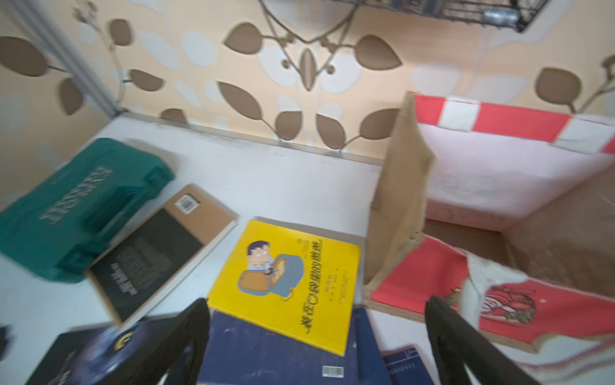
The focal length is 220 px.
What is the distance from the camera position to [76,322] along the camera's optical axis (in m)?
0.345

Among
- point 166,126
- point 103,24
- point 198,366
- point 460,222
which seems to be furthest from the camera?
point 166,126

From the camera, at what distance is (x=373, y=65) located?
0.387 m

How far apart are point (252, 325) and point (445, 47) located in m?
0.495

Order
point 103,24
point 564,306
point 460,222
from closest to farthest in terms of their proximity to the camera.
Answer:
point 564,306
point 460,222
point 103,24

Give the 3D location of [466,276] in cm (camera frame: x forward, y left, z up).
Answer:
(19.9, -14.2, -7.6)

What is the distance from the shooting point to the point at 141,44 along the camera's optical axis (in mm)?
467

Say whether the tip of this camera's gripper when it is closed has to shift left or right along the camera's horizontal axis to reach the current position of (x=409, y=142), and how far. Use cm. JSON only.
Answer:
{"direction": "right", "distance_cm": 11.2}

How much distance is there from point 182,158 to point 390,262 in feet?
1.764

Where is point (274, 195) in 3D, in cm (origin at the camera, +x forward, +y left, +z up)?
(47.1, 8.3, -1.4)

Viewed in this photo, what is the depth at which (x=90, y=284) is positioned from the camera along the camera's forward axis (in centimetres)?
37.5

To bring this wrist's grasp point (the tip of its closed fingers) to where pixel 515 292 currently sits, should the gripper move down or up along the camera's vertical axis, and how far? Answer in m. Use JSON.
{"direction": "down", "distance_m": 0.037}

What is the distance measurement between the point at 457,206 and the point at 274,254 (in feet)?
1.077

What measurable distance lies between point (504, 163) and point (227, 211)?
47.2 cm

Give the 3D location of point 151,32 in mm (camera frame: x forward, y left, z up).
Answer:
(443, 333, 299)

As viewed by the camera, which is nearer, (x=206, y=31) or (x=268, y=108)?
(x=206, y=31)

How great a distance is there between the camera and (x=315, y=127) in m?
0.521

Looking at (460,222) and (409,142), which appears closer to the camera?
(409,142)

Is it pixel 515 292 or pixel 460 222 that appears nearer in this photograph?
pixel 515 292

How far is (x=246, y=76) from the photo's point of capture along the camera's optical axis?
466 mm

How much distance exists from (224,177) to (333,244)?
0.981 ft

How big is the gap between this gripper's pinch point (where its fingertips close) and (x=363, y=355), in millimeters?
265

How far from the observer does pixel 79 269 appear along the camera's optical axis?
368mm

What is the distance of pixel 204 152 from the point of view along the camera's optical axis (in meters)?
0.551

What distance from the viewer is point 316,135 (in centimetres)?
53.7

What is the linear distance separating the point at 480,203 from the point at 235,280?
16.42 inches

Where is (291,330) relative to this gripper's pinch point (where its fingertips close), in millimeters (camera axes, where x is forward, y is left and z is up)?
(201, 30, -132)
